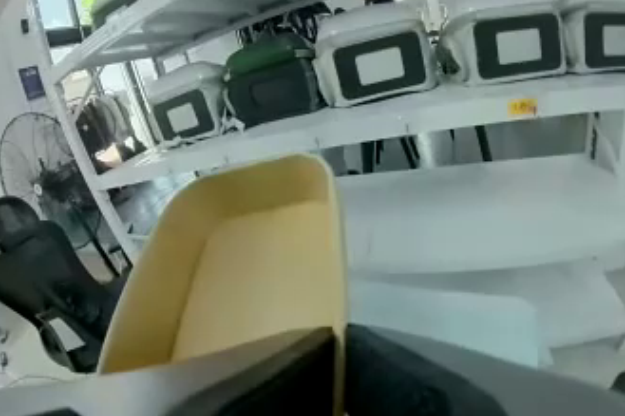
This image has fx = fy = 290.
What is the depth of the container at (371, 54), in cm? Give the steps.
Physical size ~ 29.9 cm
Edges: (316, 64), (428, 41)
Apparent size = sqrt((428 - 316)**2 + (64 - 41)**2) = 114 px
Depth = focal length * physical size / apparent size = 290 * 29.9 / 114 = 76.1 cm
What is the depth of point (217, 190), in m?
0.162
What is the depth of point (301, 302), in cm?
13.9
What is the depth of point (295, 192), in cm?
16.3
